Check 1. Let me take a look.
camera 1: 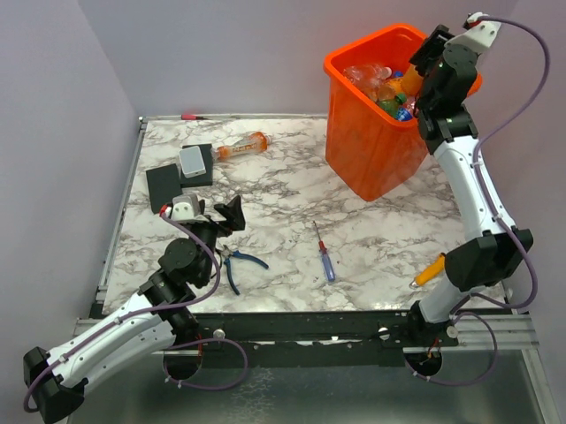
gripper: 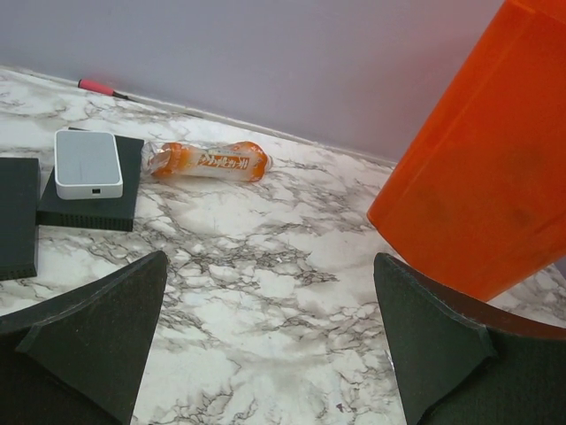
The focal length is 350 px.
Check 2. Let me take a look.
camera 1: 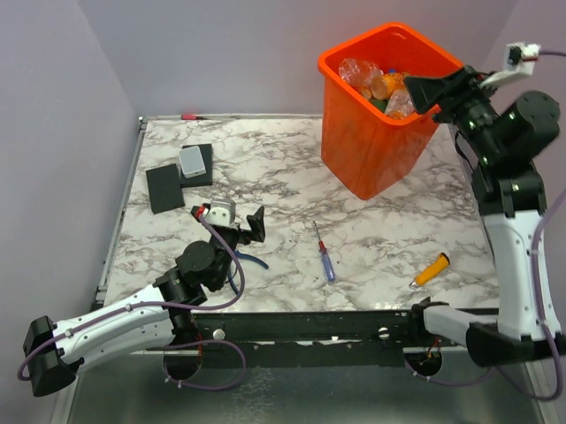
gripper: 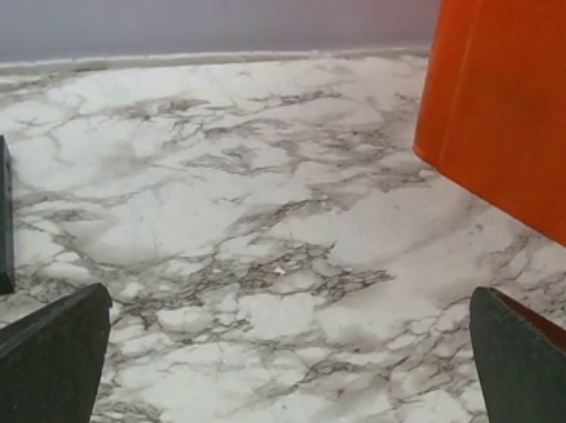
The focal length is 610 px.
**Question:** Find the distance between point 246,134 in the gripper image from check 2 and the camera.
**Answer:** 59.8 centimetres

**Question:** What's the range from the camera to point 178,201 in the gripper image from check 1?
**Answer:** 49.3 centimetres

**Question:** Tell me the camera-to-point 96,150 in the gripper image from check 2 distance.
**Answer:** 56.8 centimetres

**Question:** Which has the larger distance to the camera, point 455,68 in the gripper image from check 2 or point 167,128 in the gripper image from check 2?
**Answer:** Point 167,128 in the gripper image from check 2

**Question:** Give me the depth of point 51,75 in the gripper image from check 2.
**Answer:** 65.0 centimetres

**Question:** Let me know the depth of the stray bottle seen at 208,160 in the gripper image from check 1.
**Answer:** 48.8 centimetres

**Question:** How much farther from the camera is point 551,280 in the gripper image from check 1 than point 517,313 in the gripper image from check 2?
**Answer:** 57.9 centimetres

